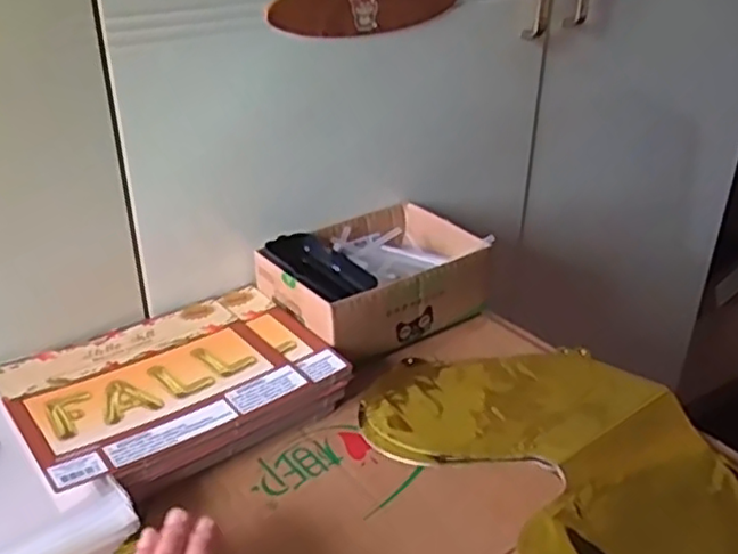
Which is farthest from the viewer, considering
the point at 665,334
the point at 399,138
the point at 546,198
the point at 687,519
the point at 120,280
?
the point at 665,334

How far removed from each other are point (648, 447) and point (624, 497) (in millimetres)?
66

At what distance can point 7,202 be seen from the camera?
1.929ft

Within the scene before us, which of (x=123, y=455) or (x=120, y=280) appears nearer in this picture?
(x=123, y=455)

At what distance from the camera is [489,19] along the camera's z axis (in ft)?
2.576

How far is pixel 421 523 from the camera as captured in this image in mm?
504

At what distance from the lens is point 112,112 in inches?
22.86

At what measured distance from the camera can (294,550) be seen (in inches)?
18.88

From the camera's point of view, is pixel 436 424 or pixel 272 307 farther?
pixel 272 307

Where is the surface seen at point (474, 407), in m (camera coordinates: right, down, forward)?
(0.084, 0.104, 0.598)

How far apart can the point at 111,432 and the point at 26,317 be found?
0.151 meters

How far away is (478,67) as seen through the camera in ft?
2.691

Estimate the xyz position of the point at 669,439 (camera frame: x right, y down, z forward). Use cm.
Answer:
(22.5, 12.2, 56.2)

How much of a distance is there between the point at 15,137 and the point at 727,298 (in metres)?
1.689

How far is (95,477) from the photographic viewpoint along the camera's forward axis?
0.492 metres

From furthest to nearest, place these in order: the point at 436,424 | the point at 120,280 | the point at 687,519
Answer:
the point at 120,280, the point at 436,424, the point at 687,519

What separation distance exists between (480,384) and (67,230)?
35.9 cm

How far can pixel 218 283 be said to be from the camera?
27.94 inches

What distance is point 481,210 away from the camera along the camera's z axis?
0.925 meters

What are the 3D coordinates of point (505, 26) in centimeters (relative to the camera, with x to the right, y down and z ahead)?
(14.2, -26.1, 78.7)

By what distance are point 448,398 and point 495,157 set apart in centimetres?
38.0

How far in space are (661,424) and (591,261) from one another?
721 mm

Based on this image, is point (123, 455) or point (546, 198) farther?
point (546, 198)
